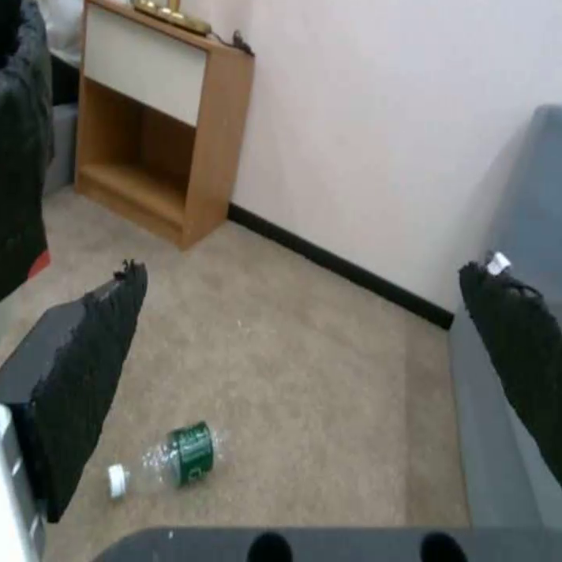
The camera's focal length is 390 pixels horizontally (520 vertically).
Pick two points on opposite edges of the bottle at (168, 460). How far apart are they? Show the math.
True size ~ 19.1 cm
Edges: (108, 480), (222, 444)
Size in the image = sqrt((222 - 108)**2 + (480 - 444)**2) = 120 px
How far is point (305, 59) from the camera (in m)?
1.211
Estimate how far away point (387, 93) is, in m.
1.158
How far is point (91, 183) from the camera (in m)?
1.180
